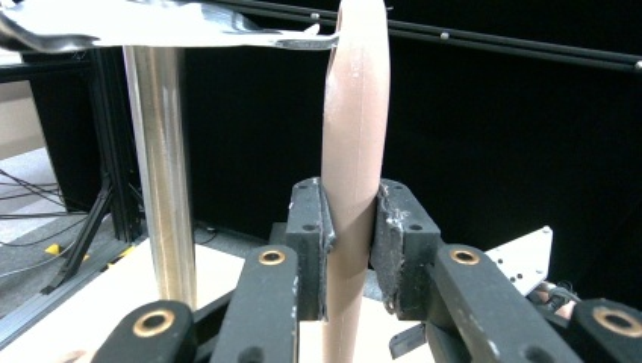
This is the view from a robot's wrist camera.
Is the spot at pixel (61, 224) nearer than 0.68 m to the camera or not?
nope

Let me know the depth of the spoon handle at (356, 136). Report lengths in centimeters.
8.9 cm

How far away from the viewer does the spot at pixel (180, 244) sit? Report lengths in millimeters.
139 mm

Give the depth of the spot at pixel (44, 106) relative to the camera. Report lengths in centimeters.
107.3 cm

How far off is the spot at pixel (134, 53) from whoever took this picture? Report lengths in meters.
0.102 m

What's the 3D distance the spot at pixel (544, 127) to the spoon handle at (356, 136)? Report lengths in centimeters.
111.2 cm

